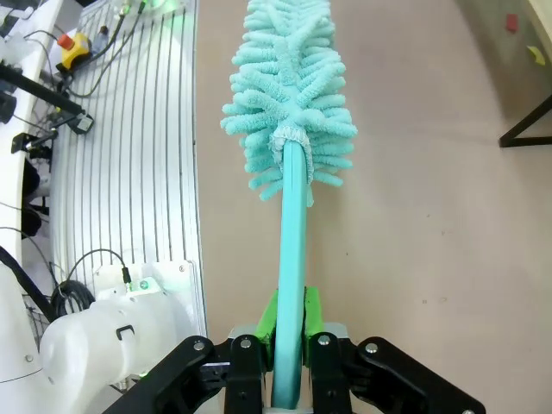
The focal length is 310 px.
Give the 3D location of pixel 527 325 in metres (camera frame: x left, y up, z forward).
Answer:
(-0.320, -0.142, 0.282)

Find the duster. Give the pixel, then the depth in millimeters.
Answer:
[289,112], 144 millimeters

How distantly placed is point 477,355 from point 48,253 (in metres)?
0.874

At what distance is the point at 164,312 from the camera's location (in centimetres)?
47.2

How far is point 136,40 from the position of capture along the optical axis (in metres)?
0.627

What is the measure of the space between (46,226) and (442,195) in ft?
5.052

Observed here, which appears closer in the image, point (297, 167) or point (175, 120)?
point (297, 167)

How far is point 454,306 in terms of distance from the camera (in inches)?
12.21

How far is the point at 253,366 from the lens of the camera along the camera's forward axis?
9.3 cm

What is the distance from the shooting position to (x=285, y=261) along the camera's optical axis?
121 mm

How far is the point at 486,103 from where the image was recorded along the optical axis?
1.054ft

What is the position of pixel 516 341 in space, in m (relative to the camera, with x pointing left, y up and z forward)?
(-0.305, -0.161, 0.284)

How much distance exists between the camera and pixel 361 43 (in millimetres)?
367

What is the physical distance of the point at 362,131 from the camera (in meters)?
0.356

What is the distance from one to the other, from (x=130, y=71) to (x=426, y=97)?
2.036ft

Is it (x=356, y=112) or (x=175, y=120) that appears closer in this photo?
(x=356, y=112)

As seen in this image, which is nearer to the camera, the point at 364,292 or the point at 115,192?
the point at 364,292

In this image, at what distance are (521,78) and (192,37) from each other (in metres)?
0.626
